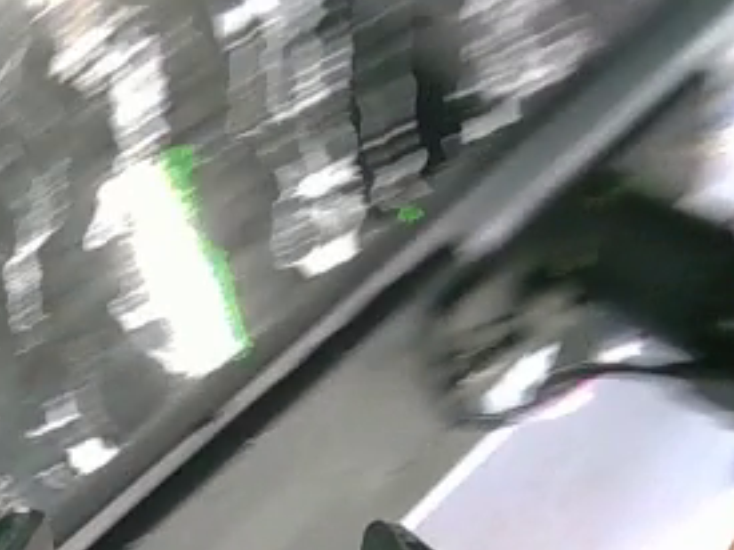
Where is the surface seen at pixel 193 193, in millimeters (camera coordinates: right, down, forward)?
(-48, -22, 289)

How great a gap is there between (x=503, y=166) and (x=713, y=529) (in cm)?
60.8

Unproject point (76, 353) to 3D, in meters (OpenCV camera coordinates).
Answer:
(-0.080, 0.022, 0.280)

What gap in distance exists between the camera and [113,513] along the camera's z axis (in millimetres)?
322

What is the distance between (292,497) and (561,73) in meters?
0.19

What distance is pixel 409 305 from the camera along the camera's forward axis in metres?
0.40

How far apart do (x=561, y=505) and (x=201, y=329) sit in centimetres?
36.2

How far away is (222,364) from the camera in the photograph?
33.1 cm

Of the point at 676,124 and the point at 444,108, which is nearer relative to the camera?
the point at 444,108

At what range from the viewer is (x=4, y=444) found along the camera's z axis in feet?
0.90

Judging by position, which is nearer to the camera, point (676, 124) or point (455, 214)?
point (455, 214)

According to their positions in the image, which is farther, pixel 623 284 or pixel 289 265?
pixel 623 284

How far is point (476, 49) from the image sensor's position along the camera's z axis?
14.20 inches

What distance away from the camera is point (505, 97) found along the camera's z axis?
38.8cm

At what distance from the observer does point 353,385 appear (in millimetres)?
390

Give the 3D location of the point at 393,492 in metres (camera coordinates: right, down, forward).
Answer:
(0.011, 0.094, 0.450)

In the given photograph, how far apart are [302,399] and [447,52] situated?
126 millimetres

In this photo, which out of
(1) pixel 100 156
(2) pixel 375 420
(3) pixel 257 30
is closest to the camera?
(1) pixel 100 156

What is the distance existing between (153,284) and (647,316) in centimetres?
21.9

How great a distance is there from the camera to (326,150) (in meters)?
0.33

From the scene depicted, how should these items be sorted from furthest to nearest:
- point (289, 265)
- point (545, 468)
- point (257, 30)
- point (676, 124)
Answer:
point (545, 468)
point (676, 124)
point (289, 265)
point (257, 30)

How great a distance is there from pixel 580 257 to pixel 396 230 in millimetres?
104

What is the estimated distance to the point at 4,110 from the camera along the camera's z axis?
0.23m
